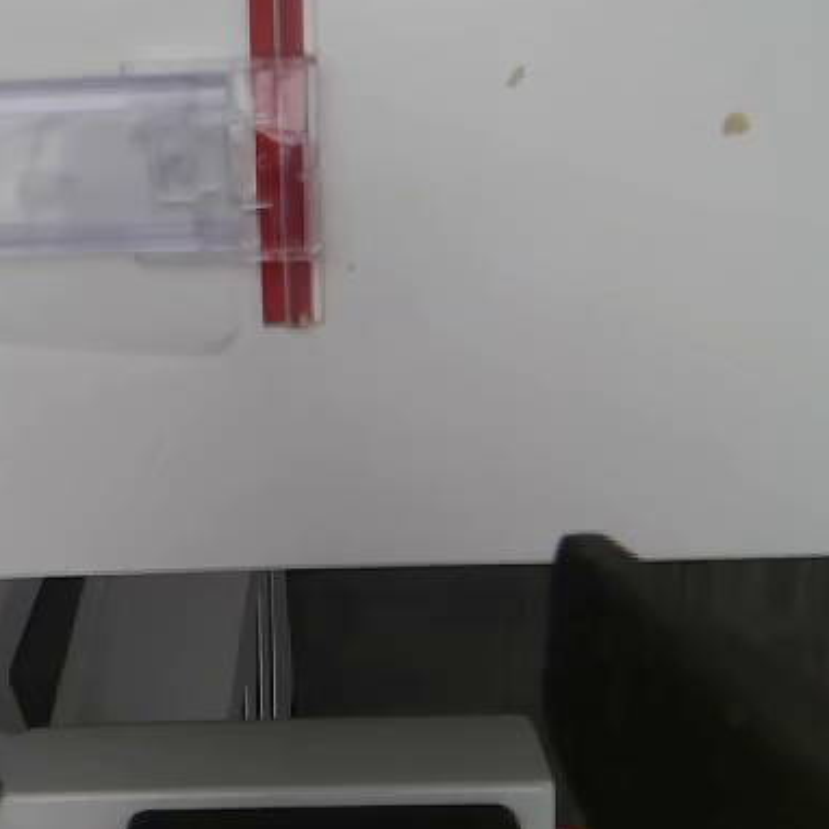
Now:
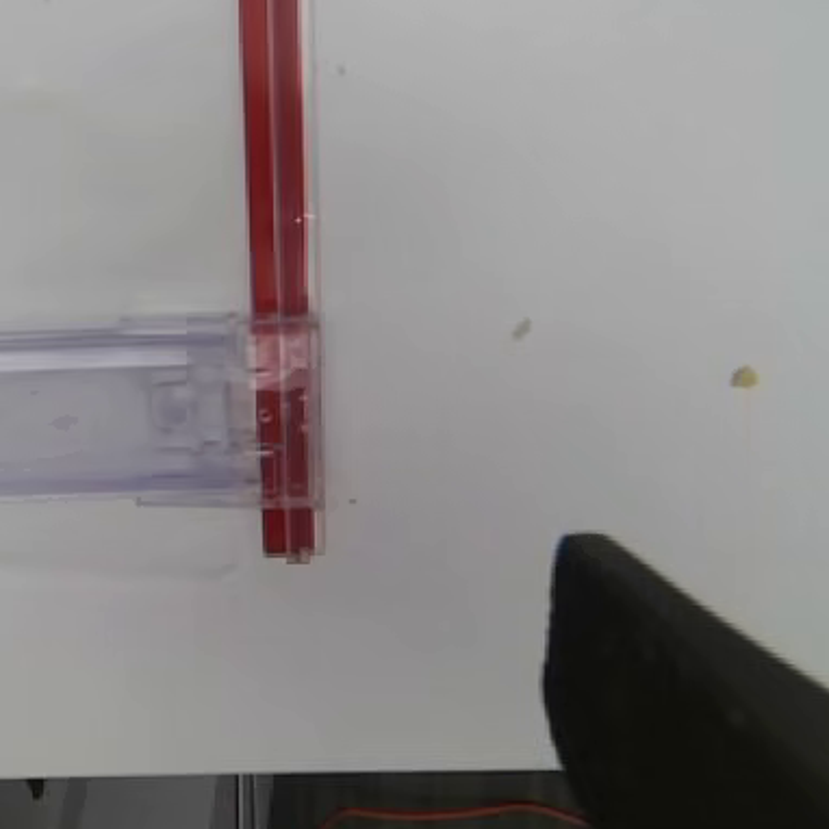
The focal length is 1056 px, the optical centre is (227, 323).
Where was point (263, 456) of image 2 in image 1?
[261, 209]
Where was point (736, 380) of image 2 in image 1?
[728, 127]
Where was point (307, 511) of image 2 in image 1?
[305, 266]
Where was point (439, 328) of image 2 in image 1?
[434, 72]
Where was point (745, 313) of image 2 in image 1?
[735, 51]
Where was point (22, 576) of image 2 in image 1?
[22, 349]
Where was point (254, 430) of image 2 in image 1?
[253, 181]
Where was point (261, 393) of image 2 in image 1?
[259, 139]
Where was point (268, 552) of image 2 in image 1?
[266, 322]
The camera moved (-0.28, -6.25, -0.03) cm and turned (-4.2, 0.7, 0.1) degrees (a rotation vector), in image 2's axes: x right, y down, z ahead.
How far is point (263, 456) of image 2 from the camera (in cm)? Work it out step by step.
Same point in image 1: (261, 209)
Lens distortion: small
Corrected for the turn = (261, 209) rotated by (4.2, -0.7, -0.1) degrees = (248, 130)
Parallax in y = 130 - 456 = -326 px
Pixels from centre = 130 - 323 = -193 px
Depth = (focal length * move down - pixels from centre * move ahead) / parallax = (1056 * (-6.25) - (-193) * (-0.03)) / (-326) = (-6600 - 5.79) / (-326) = -6605.79 / (-326) = 20.3 cm
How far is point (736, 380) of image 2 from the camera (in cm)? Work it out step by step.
Same point in image 1: (728, 127)
Lens distortion: small
Corrected for the turn = (728, 127) rotated by (4.2, -0.7, -0.1) degrees = (720, 46)
Parallax in y = 46 - 380 = -334 px
Pixels from centre = 46 - 323 = -277 px
Depth = (focal length * move down - pixels from centre * move ahead) / parallax = (1056 * (-6.25) - (-277) * (-0.03)) / (-334) = (-6600 - 8.31) / (-334) = -6608.31 / (-334) = 19.8 cm
